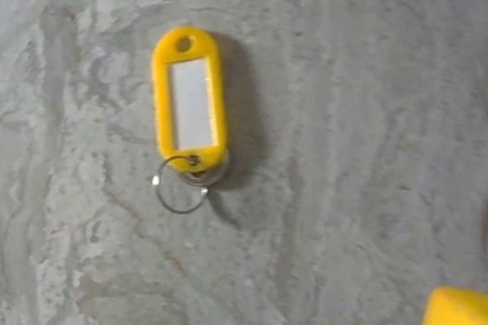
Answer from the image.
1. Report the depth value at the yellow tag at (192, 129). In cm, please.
approx. 17.6 centimeters
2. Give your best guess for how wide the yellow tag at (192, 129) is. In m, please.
approx. 0.022 meters
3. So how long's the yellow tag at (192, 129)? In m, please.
approx. 0.048 meters
